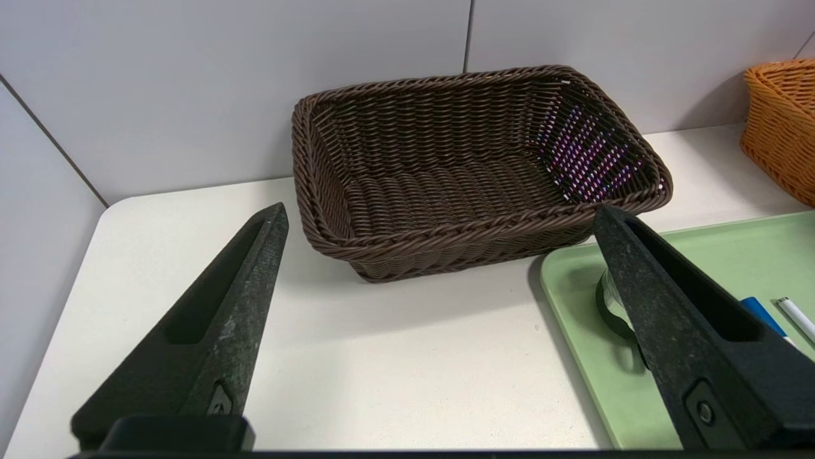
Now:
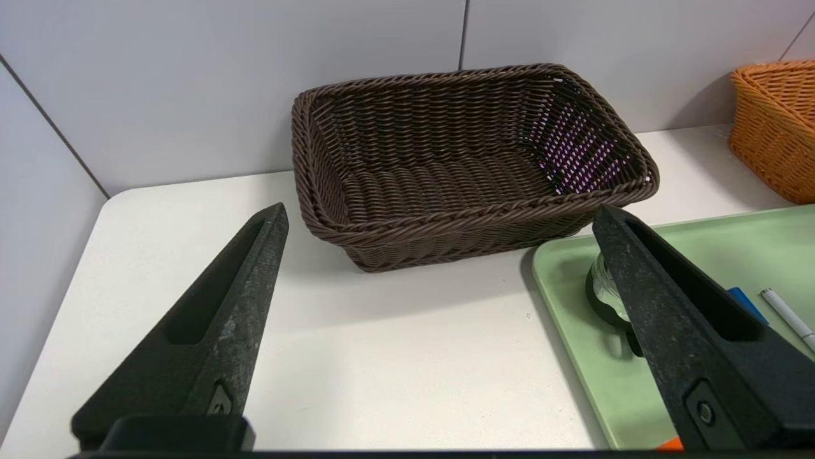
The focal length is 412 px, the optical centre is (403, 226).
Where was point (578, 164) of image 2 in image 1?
[587, 169]
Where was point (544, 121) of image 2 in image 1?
[551, 124]
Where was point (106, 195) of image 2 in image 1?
[104, 204]
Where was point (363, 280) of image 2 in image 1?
[366, 291]
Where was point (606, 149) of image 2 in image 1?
[616, 154]
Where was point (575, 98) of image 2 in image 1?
[583, 101]
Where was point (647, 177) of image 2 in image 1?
[659, 185]
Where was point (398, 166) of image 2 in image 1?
[401, 171]
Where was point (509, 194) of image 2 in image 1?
[515, 200]
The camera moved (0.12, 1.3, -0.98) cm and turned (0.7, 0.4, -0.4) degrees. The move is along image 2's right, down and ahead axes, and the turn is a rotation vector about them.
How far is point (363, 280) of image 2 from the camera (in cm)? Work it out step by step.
Same point in image 1: (366, 291)
Lens distortion: small
With the camera's turn undone = (366, 291) rotated by (-0.7, -0.4, 0.4) degrees = (363, 296)
Parallax in y = 296 - 280 = 16 px
Pixels from centre = 296 - 226 = 70 px
Depth = (focal length · move down - pixels from centre · move ahead) / parallax = (412 · 1.3 - 70 · (-0.98)) / 16 = (535.6 - (-68.6)) / 16 = 604.2 / 16 = 37.8 cm
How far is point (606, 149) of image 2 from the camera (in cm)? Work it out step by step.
Same point in image 1: (616, 154)
Lens distortion: small
With the camera's turn undone = (616, 154) rotated by (-0.7, -0.4, 0.4) degrees = (612, 161)
Parallax in y = 161 - 149 = 12 px
Pixels from centre = 161 - 226 = -65 px
Depth = (focal length · move down - pixels from centre · move ahead) / parallax = (412 · 1.3 - (-65) · (-0.98)) / 12 = (535.6 - 63.7) / 12 = 471.9 / 12 = 39.3 cm
